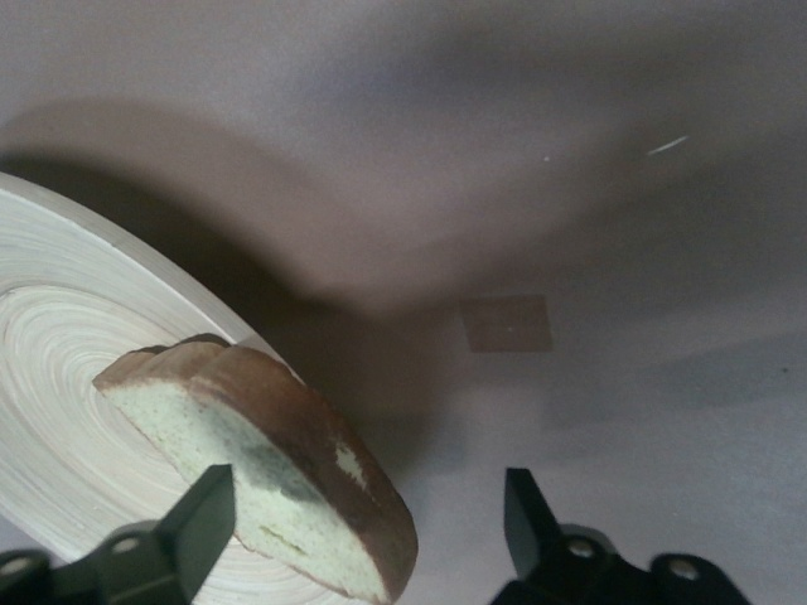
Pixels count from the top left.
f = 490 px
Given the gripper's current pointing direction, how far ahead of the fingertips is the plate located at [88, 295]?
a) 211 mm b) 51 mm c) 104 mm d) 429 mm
b) 51 mm
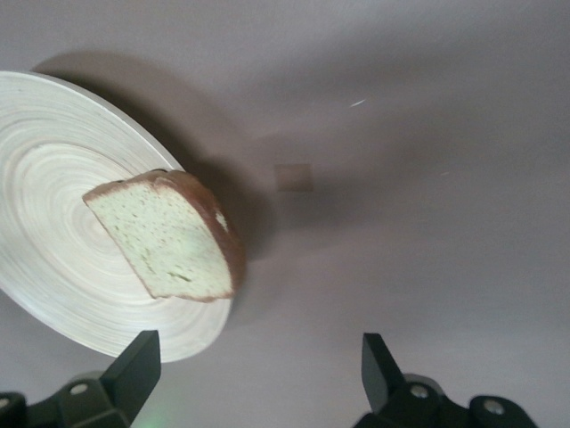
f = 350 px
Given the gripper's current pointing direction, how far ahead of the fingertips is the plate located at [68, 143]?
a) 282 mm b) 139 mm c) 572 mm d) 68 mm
b) 139 mm
